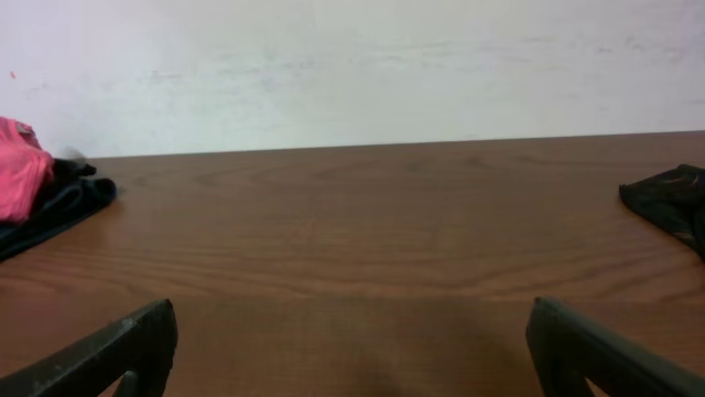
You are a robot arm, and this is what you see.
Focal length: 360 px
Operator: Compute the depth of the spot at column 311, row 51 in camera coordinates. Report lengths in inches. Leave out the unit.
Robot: 21.4
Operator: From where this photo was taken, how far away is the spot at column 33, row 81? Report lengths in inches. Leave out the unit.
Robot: 24.9
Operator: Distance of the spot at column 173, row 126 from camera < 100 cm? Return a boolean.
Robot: True
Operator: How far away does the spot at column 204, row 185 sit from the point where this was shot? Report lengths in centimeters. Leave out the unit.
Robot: 54.6
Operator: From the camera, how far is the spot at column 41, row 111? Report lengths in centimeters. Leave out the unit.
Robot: 66.1
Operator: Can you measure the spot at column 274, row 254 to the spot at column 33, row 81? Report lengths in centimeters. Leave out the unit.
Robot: 60.2
